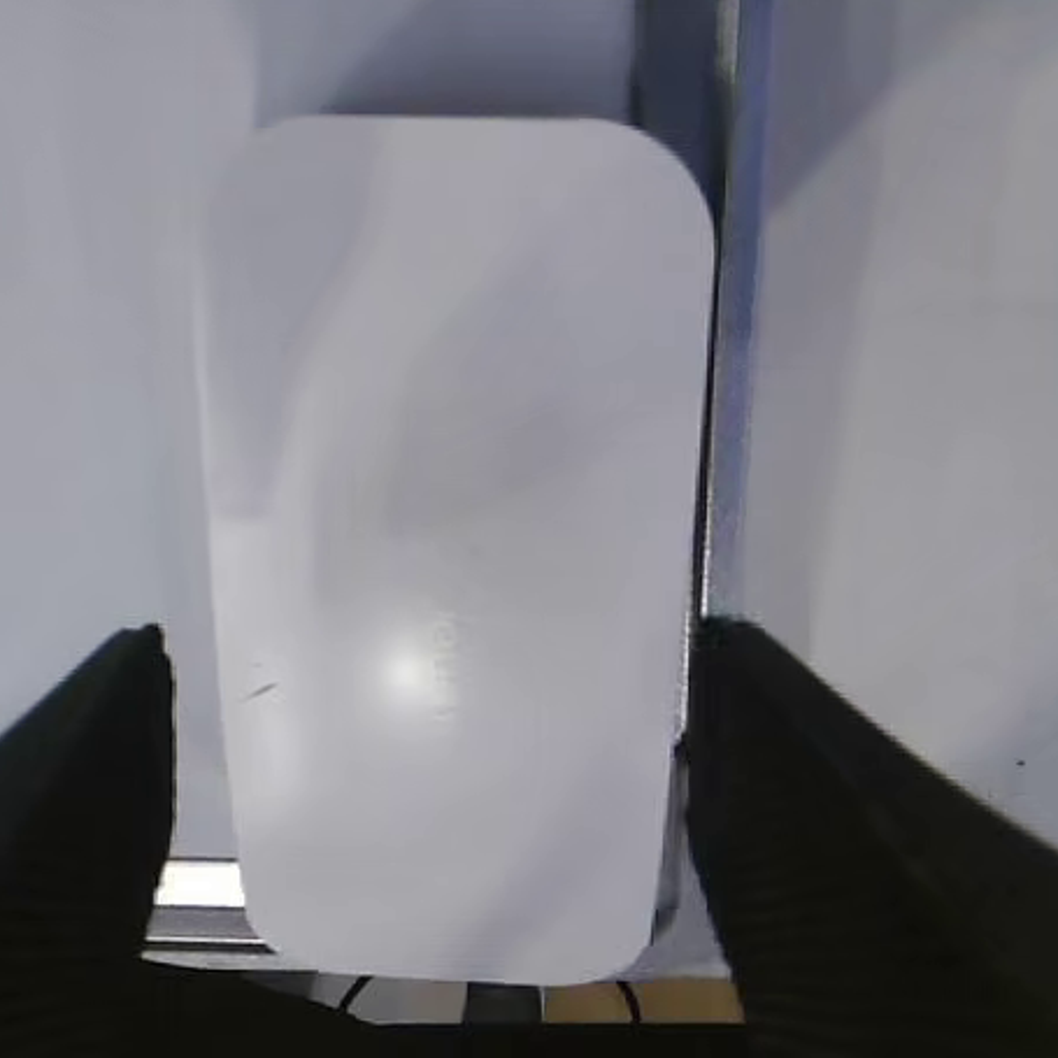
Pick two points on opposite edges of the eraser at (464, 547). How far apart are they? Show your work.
Real span: about 6.5 cm
Opposite edges: (207, 534), (690, 559)
Span in pixels = sqrt((690 - 207)^2 + (559 - 534)^2) = 484 px
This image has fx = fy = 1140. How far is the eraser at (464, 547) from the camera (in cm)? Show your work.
Distance = focal length * real span / span in pixels = 1140 * 6.5 / 484 = 15.3 cm
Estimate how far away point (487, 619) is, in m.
0.16
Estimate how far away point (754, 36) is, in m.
0.16
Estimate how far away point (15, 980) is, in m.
0.08
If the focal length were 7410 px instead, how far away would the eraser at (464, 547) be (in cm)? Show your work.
Distance = focal length * real span / span in pixels = 7410 * 6.5 / 484 = 99.5 cm
